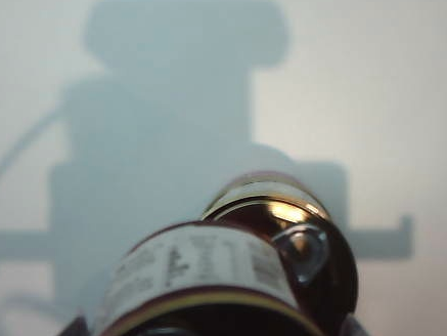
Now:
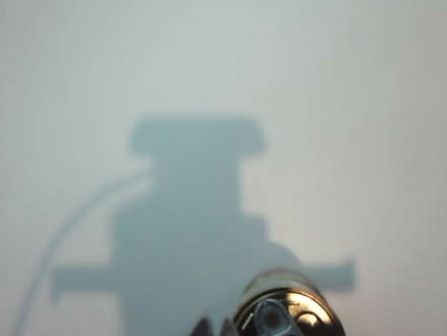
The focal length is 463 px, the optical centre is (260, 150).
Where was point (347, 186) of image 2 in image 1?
[370, 54]
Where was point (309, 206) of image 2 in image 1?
[310, 86]
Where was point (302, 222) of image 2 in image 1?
[299, 111]
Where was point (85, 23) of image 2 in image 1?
out of view
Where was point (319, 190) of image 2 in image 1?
[327, 60]
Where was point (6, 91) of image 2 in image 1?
out of view
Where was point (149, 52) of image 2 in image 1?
out of view
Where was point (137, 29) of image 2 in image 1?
out of view
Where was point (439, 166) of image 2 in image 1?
out of view
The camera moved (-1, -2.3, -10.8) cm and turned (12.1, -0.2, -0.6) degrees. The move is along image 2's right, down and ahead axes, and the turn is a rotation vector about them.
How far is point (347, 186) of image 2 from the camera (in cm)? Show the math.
In image 1: (370, 54)
Lens distortion: small
Corrected for the turn = (370, 54) rotated by (-12.1, 0.2, 0.6) degrees = (370, 154)
Shift in y = 154 − 186 = -32 px
Pixels from centre = 154 − 150 = 4 px
Depth = (focal length × move down − pixels from centre × move ahead) ÷ shift = (463 × (-2.3) − 4 × (-10.8)) ÷ (-32) = (-1064.9 − (-43.2)) ÷ (-32) = -1021.7 ÷ (-32) = 31.9 cm
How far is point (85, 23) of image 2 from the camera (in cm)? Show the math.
In image 1: out of view, so can't triangulate
Estimated depth ≈ 32.7 cm
